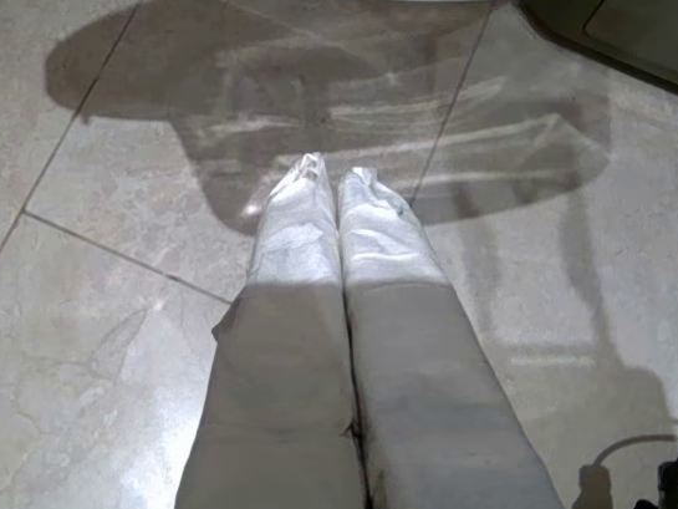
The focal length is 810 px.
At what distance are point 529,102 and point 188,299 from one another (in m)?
0.392

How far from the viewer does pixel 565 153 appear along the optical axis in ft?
2.709

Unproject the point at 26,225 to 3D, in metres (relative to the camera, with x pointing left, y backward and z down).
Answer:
(0.295, -0.740, -0.028)

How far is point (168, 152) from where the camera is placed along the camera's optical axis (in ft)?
2.548

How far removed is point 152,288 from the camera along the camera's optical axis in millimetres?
739

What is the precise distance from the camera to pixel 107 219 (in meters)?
0.752

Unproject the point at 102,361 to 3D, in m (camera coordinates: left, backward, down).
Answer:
(0.214, -0.716, 0.095)

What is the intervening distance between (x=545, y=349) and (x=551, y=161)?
7.37 inches

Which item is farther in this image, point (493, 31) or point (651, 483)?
point (493, 31)

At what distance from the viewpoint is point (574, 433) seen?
749mm

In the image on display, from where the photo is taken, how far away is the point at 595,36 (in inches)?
32.37

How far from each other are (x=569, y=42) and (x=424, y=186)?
21.6 centimetres

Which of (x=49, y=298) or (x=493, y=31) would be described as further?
(x=493, y=31)

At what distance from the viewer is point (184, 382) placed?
0.721m

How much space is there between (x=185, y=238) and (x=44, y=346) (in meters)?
0.162

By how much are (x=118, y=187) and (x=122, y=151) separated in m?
0.037

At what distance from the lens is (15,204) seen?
0.744m

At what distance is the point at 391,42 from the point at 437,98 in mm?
76

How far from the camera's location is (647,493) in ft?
2.436

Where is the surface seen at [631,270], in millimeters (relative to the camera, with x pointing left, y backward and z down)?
(-273, -799, 14)
